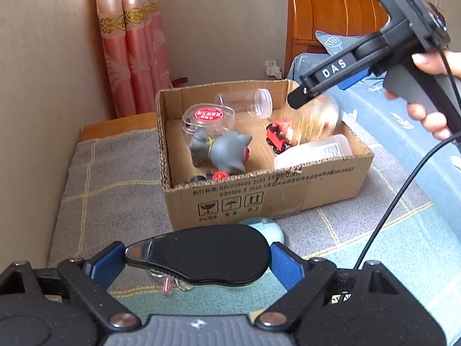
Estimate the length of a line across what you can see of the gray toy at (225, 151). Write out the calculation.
Real span ≈ 7.3 cm
Edge pixels: (189, 143), (248, 156)
Apparent span = √((248 - 189)² + (156 - 143)²) = 60 px
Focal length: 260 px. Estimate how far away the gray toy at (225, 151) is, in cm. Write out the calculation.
Distance from the camera = focal length · real span / apparent span = 260 · 7.3 / 60 = 31.6 cm
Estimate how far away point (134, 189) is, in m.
0.335
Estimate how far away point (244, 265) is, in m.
0.128
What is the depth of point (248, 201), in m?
0.258
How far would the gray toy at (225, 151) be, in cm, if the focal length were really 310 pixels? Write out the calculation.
Distance from the camera = focal length · real span / apparent span = 310 · 7.3 / 60 = 37.7 cm
